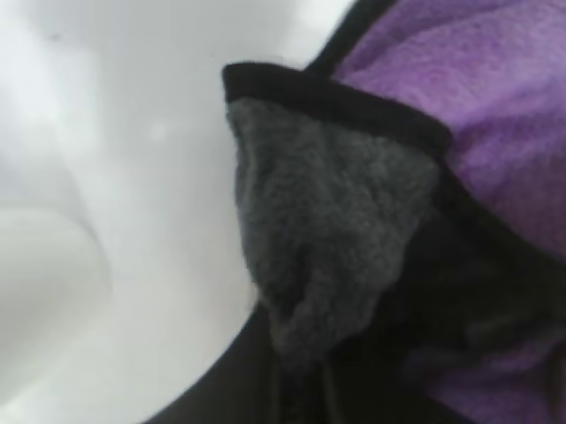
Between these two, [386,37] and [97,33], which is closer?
[386,37]

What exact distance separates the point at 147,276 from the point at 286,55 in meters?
0.079

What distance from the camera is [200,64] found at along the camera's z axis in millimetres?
133

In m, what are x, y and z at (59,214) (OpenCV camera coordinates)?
(-0.073, 0.004, 0.148)

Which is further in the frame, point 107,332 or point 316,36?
point 107,332

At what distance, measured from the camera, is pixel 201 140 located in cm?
13.5

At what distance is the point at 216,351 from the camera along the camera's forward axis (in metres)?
0.138

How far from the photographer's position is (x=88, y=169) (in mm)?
144

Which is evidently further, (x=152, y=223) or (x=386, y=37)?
(x=152, y=223)

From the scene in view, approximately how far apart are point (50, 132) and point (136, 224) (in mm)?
42

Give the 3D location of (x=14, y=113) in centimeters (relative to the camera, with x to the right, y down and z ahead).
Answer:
(-8.9, -2.9, 15.0)

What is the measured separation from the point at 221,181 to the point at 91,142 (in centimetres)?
4.5

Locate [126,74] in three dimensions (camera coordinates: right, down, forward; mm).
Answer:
(-48, -39, 139)

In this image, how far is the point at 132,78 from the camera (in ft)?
0.455

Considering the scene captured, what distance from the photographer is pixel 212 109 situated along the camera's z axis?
133 mm

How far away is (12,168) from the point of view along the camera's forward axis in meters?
0.151

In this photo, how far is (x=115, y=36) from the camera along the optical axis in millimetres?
139

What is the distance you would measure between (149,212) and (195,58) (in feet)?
0.159

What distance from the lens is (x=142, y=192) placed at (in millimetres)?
140

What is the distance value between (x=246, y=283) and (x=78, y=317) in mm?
59

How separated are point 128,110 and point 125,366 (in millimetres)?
81
